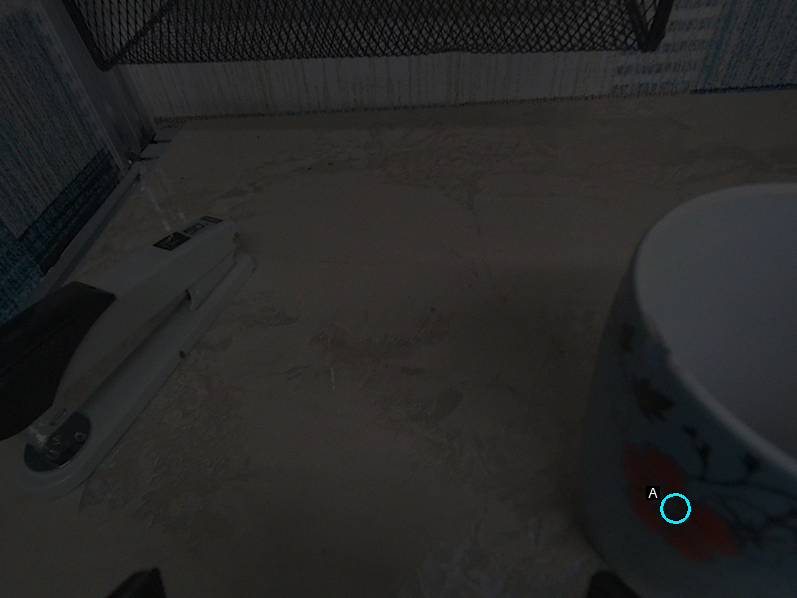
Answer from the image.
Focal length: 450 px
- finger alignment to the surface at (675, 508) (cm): 6 right, 2 up
